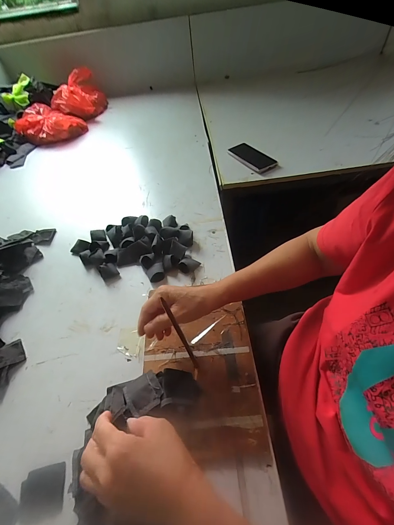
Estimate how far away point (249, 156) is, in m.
0.748
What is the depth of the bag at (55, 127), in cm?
97.1
